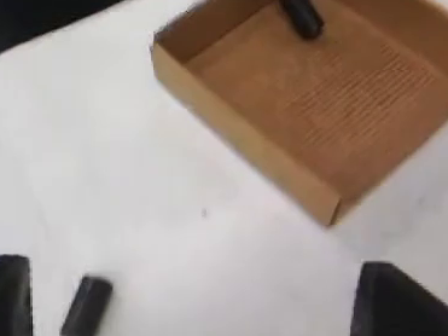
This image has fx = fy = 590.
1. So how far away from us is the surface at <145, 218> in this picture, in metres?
0.351m
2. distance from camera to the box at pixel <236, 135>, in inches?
14.0in
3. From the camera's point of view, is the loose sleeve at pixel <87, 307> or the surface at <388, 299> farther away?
The loose sleeve at pixel <87, 307>
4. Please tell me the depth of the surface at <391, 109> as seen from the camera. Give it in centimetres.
39.4cm
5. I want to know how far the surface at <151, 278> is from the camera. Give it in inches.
13.1in
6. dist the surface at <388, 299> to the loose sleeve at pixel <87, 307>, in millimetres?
232mm
